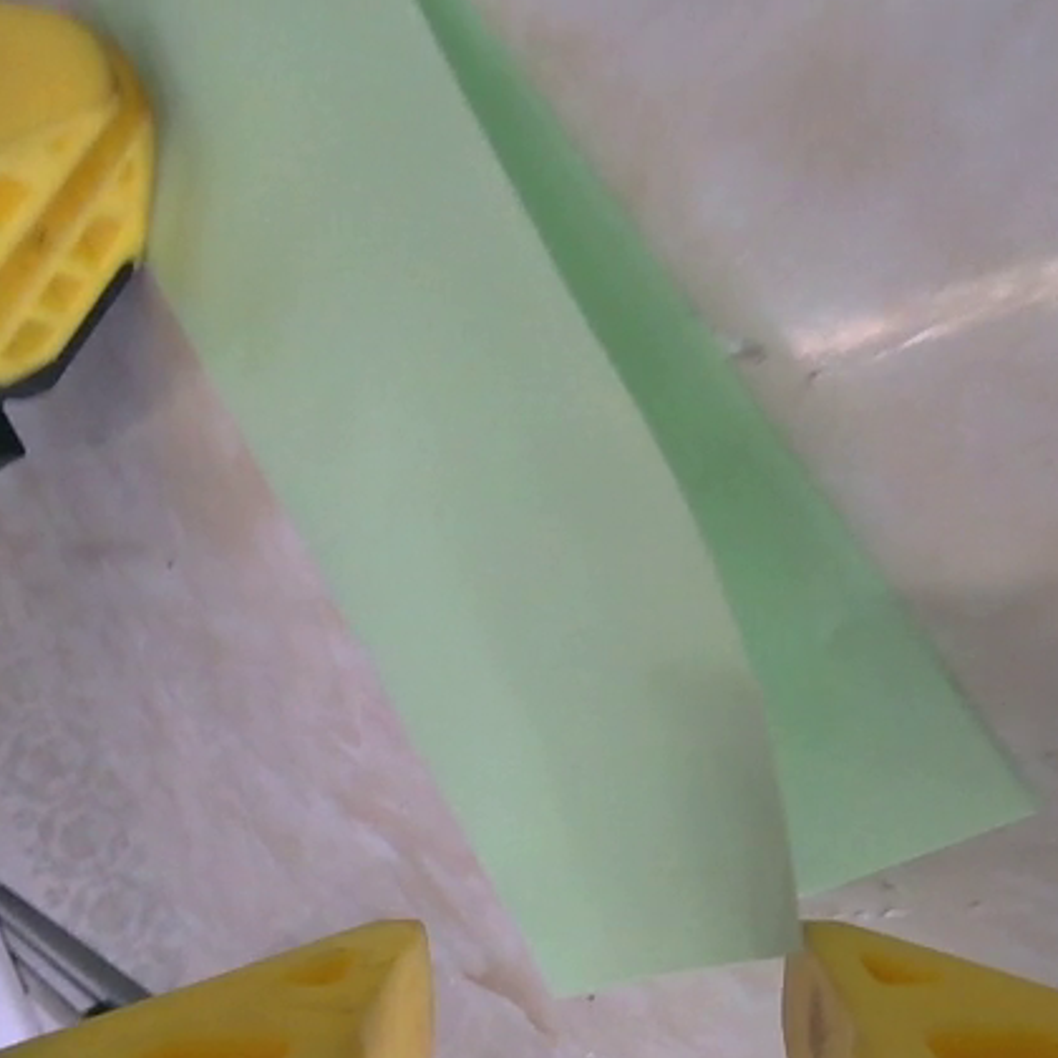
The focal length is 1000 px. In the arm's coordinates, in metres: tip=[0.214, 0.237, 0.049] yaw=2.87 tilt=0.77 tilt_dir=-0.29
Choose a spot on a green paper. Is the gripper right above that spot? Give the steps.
Green paper: pixel (447, 434)
Going straight down, the gripper lands at: (837, 787)
Gap right in the picture: about -0.070 m
Gap up in the picture: about 0.029 m
Picture right, in the arm's axes = (cos(yaw), sin(yaw)) = (cos(2.87), sin(2.87)) = (-0.963, 0.268)
Picture up, in the arm's axes = (-sin(yaw), cos(yaw)) = (-0.268, -0.963)
Move = gap right * picture right + gap up * picture up = -0.070 * (-0.963, 0.268) + 0.029 * (-0.268, -0.963) = (0.060, -0.047) m
New position = tip + move = (0.214, 0.237) + (0.060, -0.047) = (0.274, 0.190) m
Distance to move = sqrt(0.060^2 + (-0.047)^2) = 0.076 m
Lined up (within 0.02 m)? 0.076 >= 0.02, so no
